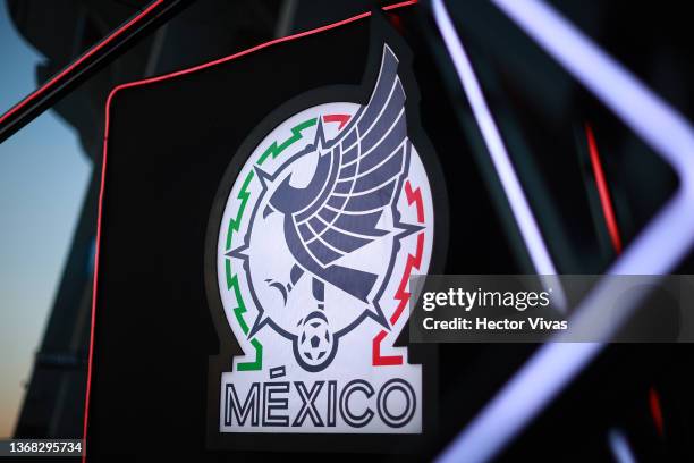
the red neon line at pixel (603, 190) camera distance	2.94 m
